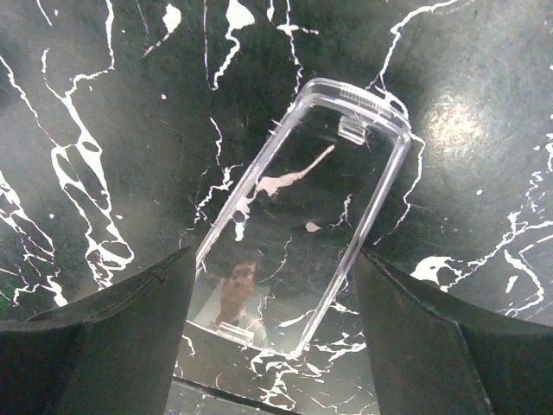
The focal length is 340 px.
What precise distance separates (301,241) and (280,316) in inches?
2.39

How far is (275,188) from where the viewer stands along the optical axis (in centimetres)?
13.6

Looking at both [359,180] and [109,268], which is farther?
[109,268]

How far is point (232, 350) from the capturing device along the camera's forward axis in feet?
0.742

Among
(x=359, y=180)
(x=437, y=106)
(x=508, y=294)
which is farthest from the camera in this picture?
(x=508, y=294)

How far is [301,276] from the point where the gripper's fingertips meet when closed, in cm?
2.5

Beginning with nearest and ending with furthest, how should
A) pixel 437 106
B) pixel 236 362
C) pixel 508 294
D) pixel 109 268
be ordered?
pixel 437 106 → pixel 508 294 → pixel 109 268 → pixel 236 362

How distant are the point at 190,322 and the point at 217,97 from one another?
14.9 centimetres

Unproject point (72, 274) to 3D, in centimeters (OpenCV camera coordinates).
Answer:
(-12.3, 3.8, 20.2)

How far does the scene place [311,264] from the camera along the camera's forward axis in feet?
0.526

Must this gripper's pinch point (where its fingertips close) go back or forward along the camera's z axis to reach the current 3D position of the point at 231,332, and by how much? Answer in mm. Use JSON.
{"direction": "forward", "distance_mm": 63}

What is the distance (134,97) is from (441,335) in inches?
4.72

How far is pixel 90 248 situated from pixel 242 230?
9.1 cm

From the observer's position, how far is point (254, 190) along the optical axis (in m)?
0.138

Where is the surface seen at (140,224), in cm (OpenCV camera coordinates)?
(-6.6, 0.6, 16.3)

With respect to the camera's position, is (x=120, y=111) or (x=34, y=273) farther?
(x=34, y=273)

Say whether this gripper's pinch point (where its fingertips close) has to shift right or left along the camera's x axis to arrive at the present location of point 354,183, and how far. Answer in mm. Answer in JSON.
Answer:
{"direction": "right", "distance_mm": 31}

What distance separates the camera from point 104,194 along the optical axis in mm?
154

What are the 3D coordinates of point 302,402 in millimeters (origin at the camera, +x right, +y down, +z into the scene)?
(20, 148, 260)

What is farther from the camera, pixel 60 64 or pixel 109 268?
pixel 109 268

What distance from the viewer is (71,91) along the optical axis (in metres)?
0.124

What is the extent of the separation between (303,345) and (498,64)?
0.568ft

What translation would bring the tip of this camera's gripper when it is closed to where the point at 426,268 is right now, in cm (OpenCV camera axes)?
(6.8, 0.6, 0.0)

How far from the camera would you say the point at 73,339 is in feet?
0.202

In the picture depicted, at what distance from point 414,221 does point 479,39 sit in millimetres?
67

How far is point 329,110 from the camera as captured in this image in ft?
0.367

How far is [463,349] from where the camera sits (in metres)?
0.062
